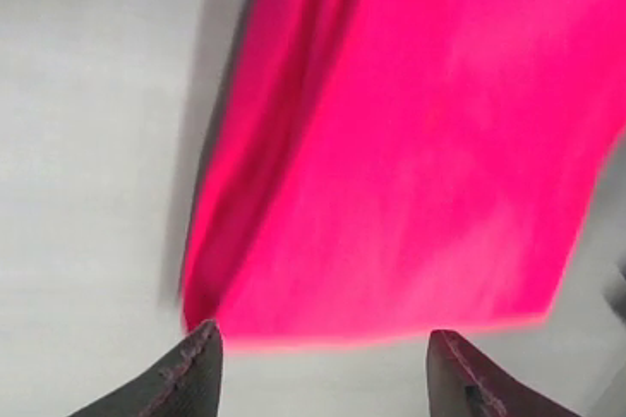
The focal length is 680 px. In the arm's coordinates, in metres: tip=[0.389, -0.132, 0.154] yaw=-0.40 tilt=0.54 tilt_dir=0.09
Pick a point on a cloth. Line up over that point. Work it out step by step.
Cloth: pixel (474, 7)
Spot straight below the gripper: (155, 101)
Error right in the picture ≈ 0.128 m
Error up in the picture ≈ 0.021 m
Picture right, in the arm's axes = (cos(yaw), sin(yaw)) = (cos(-0.40), sin(-0.40)) = (0.921, -0.389)
Picture up, in the arm's axes = (-sin(yaw), cos(yaw)) = (0.389, 0.921)
Move = error right × picture right + error up × picture up = 0.128 × (0.921, -0.389) + 0.021 × (0.389, 0.921) = (0.126, -0.030) m
New position = tip + move = (0.389, -0.132) + (0.126, -0.030) = (0.515, -0.162) m
Distance to move = √(0.126² + (-0.030)²) = 0.130 m
Already lined up (within 0.02 m)? 0.130 ≥ 0.02, so no
